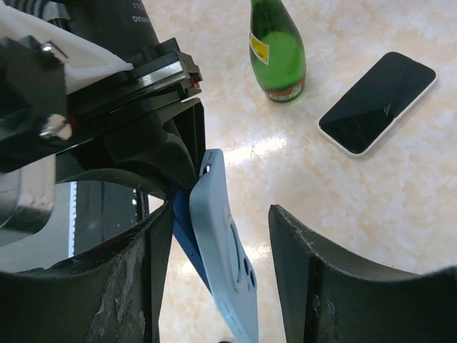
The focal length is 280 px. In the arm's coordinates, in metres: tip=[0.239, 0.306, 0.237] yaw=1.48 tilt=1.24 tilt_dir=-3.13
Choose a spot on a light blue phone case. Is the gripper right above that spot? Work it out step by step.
Light blue phone case: at (230, 274)
Going straight down, the gripper lands at: (221, 211)
Offset right in the image ≈ -0.007 m (measured parallel to the ground, though from here the point appears right of the landing spot)
Offset up in the image ≈ -0.032 m
Image right, in the arm's axes = (cos(yaw), sin(yaw)) = (cos(1.48), sin(1.48)) = (0.091, 0.996)
Image up, in the arm's axes = (-sin(yaw), cos(yaw)) = (-0.996, 0.091)
Move = offset right × image right + offset up × image up = -0.007 × (0.091, 0.996) + (-0.032) × (-0.996, 0.091) = (0.031, -0.010) m
Target = tip + move = (0.239, 0.306) + (0.031, -0.010) = (0.270, 0.296) m
Length of the move = √(0.031² + (-0.010)²) = 0.033 m
Lined up (within 0.02 m)? 0.033 ≥ 0.02, so no
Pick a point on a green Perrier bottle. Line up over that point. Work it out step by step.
Green Perrier bottle: at (276, 50)
Going straight down, the gripper lands at: (221, 211)
Offset right in the image ≈ 0.029 m
Offset up in the image ≈ 0.207 m
Image right, in the arm's axes = (cos(yaw), sin(yaw)) = (cos(1.48), sin(1.48)) = (0.091, 0.996)
Image up, in the arm's axes = (-sin(yaw), cos(yaw)) = (-0.996, 0.091)
Move = offset right × image right + offset up × image up = 0.029 × (0.091, 0.996) + 0.207 × (-0.996, 0.091) = (-0.204, 0.048) m
Target = tip + move = (0.239, 0.306) + (-0.204, 0.048) = (0.035, 0.354) m
Length of the move = √((-0.204)² + 0.048²) = 0.210 m
Lined up already (within 0.02 m)? 0.210 ≥ 0.02, so no
